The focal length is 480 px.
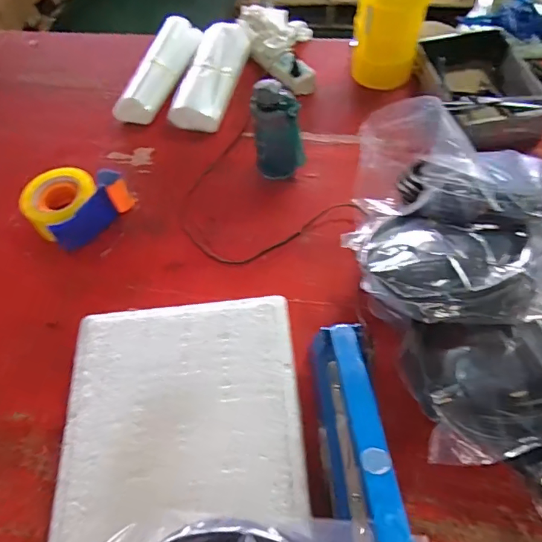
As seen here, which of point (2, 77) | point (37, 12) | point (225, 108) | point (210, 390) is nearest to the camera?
point (210, 390)

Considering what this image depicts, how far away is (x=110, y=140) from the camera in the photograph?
892 millimetres

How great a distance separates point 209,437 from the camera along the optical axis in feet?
1.795

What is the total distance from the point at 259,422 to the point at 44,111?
84.4cm

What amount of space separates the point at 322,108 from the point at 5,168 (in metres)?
0.644

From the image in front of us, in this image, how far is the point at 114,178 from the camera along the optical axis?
2.526 feet

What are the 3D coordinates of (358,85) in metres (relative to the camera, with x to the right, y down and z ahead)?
(0.174, -0.370, 0.950)

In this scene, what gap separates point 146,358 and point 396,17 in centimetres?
70.6

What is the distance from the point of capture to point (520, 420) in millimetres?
527

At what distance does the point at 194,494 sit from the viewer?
1.685ft

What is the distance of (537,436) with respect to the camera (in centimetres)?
52.4

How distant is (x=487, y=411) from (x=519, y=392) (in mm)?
45

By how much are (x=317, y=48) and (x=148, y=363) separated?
0.756 metres

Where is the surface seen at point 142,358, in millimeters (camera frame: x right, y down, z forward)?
(-162, 110, 600)

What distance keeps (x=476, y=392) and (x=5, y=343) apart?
0.762 meters

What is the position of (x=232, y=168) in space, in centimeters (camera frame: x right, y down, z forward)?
(-6.7, -17.6, 81.7)

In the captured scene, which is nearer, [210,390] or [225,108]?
[210,390]

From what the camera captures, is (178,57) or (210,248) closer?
(210,248)

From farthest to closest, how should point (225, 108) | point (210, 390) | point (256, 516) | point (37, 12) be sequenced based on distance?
point (37, 12) > point (225, 108) > point (210, 390) > point (256, 516)

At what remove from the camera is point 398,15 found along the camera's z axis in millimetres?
826

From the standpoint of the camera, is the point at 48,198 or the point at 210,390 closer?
the point at 210,390

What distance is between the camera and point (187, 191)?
2.614 feet

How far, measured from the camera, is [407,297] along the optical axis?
0.541 metres
